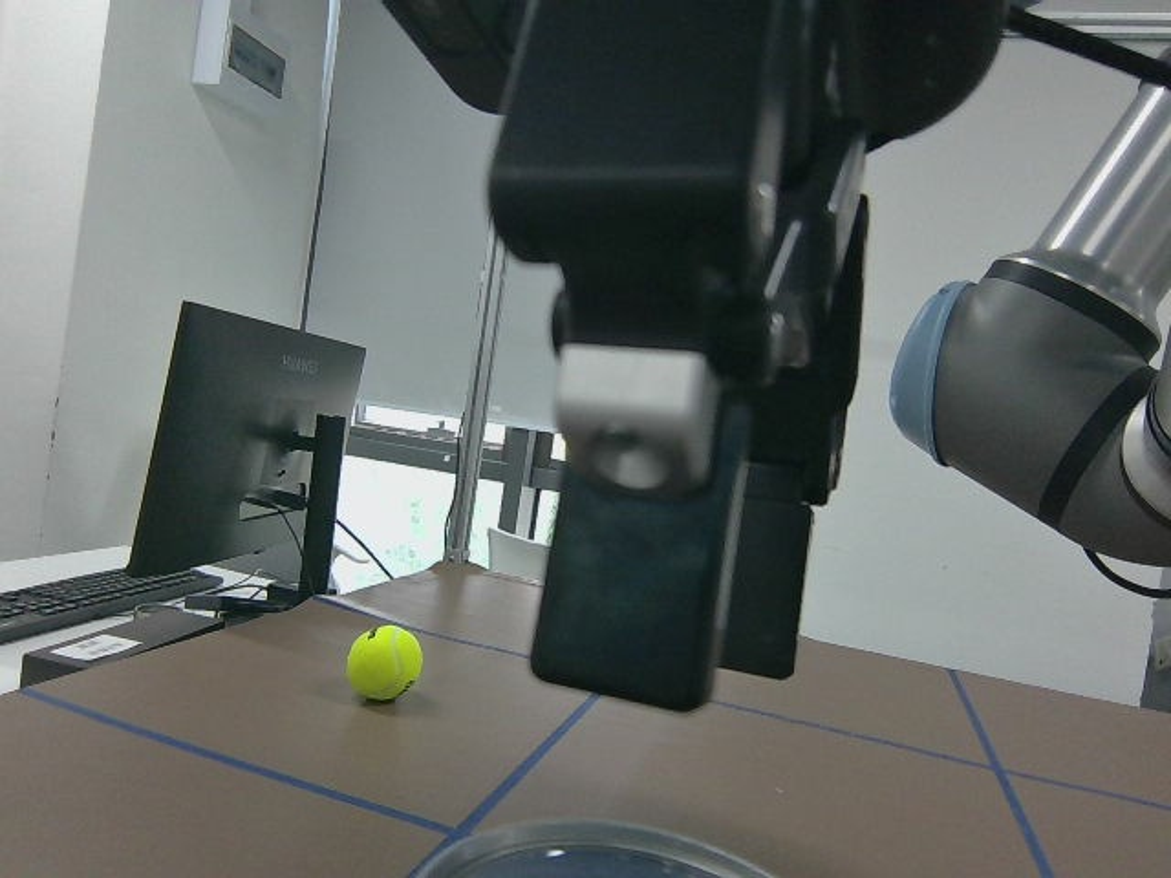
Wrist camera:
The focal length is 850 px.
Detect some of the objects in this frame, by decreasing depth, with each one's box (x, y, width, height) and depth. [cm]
- black keyboard: [0, 569, 221, 73], 118.8 cm
- black computer monitor: [126, 302, 238, 298], 110.5 cm
- black box: [20, 609, 203, 79], 98.7 cm
- yellow tennis ball: [346, 626, 77, 75], 76.3 cm

